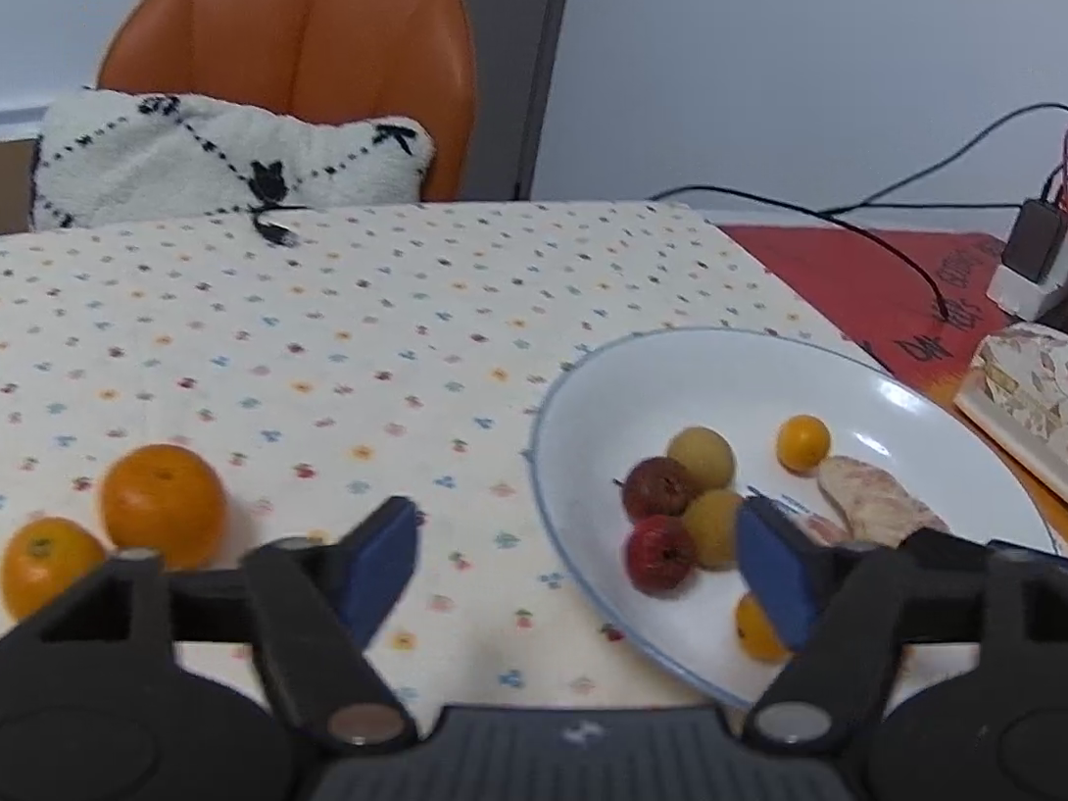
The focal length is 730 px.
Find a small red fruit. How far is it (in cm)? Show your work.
Position in the image: (662, 556)
Edge pixels: (625, 566), (694, 543)
Apparent span = √((694 - 625)² + (566 - 543)²) = 73 px
True span ≈ 2.4 cm
Depth = focal length · true span / apparent span = 730 · 2.4 / 73 = 24.0 cm
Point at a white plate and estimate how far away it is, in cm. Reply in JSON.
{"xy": [613, 410], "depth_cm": 28.7}
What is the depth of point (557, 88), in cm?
177.3
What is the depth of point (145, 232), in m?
0.395
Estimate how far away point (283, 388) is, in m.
0.300
